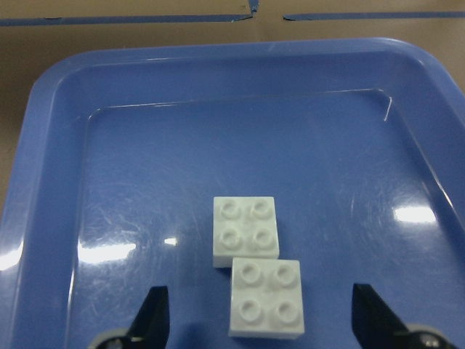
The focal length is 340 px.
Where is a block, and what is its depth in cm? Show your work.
Location: (267, 308)
Opposite edges: (231, 296), (301, 299)
Size in the image = sqrt((301 - 231)**2 + (299 - 296)**2) = 70 px
Actual size ~ 3.2 cm
Depth = focal length * actual size / size in the image = 340 * 3.2 / 70 = 15.5 cm
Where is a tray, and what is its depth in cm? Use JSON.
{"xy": [344, 130], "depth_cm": 23.3}
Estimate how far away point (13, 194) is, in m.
0.163
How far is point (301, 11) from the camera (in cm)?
31.2
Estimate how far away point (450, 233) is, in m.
0.194
